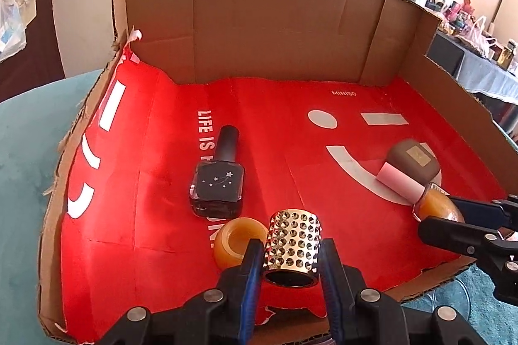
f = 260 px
Input: Does the gold studded cylinder @ column 295, row 230 have a width larger than 60 millimetres? (yes/no)
Output: no
Input: Estimate depth: the gold studded cylinder @ column 295, row 230. Tell me briefly.
Output: The gold studded cylinder @ column 295, row 230 sits 109 millimetres from the camera.
